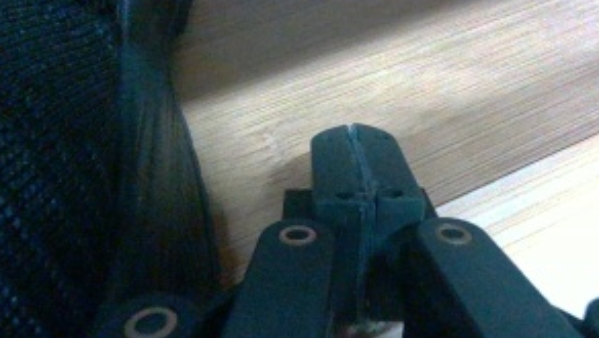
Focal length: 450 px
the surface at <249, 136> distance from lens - 0.127 m
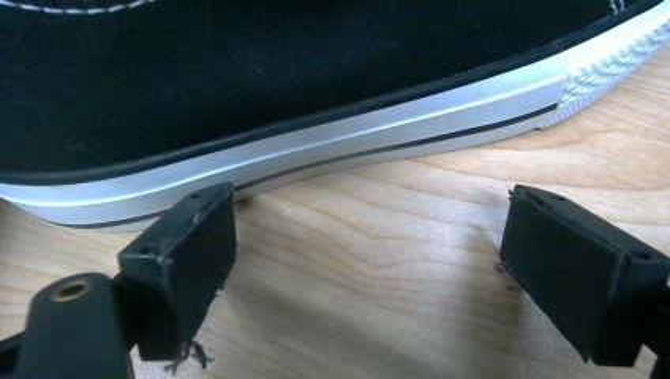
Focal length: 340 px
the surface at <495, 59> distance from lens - 0.091 m
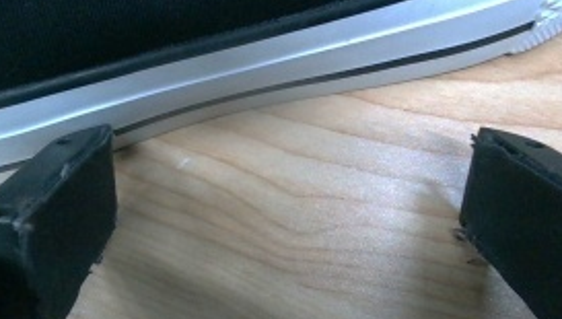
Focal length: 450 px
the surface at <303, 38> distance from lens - 0.089 m
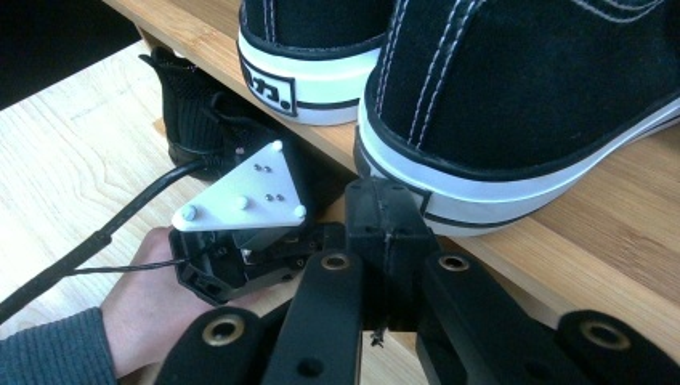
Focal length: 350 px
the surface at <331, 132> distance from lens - 0.140 m
